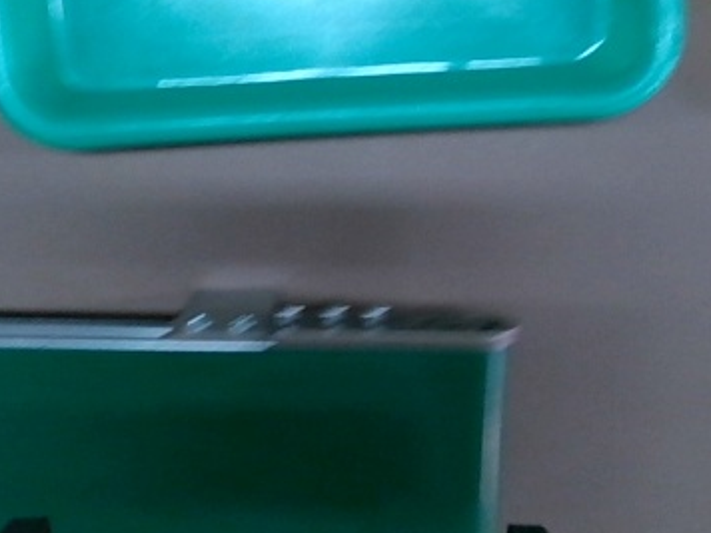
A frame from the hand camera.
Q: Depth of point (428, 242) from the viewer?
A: 31.6 cm
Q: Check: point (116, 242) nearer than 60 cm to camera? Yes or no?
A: yes
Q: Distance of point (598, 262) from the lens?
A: 31.9 cm
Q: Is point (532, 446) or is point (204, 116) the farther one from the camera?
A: point (532, 446)
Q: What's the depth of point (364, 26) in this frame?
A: 29.8 cm
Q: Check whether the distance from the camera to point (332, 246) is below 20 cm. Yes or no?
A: no
